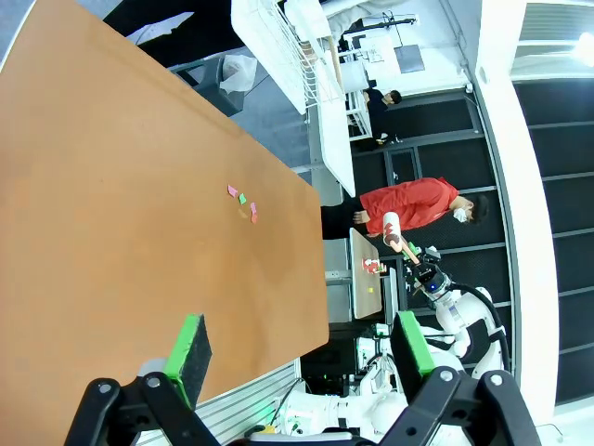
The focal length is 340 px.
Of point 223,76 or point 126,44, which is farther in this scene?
point 223,76

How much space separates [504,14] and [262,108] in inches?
93.18

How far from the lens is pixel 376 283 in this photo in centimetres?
236.1

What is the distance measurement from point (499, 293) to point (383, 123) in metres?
2.163

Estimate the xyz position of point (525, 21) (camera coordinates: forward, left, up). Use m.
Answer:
(2.384, -2.339, 2.104)

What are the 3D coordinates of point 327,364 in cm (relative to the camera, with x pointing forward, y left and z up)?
(178.4, -17.1, -76.8)

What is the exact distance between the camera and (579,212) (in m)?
2.511

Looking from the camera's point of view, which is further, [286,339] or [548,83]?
[548,83]

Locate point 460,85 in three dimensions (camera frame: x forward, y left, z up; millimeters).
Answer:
(3156, -1796, 1564)

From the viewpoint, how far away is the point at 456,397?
9.4 cm

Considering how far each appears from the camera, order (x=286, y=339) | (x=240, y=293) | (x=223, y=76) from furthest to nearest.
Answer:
1. (x=223, y=76)
2. (x=286, y=339)
3. (x=240, y=293)

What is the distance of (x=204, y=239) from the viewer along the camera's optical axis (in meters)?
0.602

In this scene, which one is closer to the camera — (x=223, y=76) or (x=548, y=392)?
(x=223, y=76)

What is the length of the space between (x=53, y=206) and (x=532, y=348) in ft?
11.452

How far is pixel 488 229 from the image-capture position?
295.0 cm

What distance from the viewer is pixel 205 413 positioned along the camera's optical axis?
63.2cm

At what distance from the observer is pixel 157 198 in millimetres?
498

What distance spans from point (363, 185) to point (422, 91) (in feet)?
4.136

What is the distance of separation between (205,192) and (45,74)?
1.214 feet

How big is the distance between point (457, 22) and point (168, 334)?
13.394 ft

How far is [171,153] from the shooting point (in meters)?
0.543

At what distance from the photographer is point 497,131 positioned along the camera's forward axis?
113.06 inches

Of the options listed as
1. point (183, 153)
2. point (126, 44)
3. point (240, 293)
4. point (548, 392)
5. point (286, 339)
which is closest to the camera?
point (126, 44)
